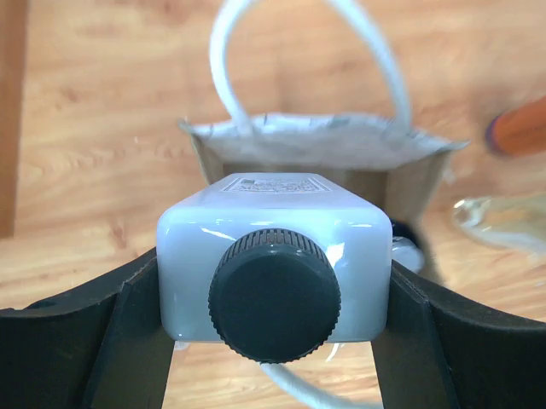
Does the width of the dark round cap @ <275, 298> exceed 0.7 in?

Yep.

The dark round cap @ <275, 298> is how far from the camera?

About 3.3 in.

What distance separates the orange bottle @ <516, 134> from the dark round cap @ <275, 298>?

About 14.9 in.

